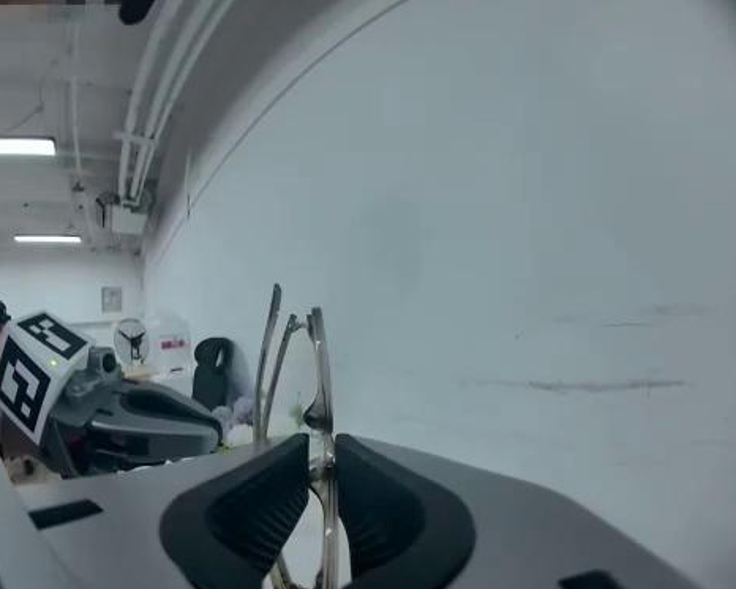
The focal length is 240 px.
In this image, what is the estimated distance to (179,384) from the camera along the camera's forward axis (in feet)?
4.30

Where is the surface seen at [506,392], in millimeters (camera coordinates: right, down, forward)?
(251, 166, 384)

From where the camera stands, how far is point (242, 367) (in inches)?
35.89

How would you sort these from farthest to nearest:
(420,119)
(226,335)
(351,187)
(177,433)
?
(226,335), (351,187), (420,119), (177,433)

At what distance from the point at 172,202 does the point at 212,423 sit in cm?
259.9

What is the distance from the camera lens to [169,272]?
1822 millimetres

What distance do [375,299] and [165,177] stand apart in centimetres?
320.3

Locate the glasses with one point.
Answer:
[315, 397]

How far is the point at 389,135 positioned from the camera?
1.751 ft

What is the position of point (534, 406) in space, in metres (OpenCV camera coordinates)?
(0.293, 0.181, 0.352)

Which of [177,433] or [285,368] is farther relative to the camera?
[285,368]

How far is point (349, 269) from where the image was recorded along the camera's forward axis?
59.3 cm

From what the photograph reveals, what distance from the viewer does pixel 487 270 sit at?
0.42 m

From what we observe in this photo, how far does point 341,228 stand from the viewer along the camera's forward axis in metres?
0.61

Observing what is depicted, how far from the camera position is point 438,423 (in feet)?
1.47

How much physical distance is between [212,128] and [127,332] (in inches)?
139.47

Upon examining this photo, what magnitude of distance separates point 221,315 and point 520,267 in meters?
1.18

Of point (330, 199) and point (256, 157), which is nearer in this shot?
point (330, 199)
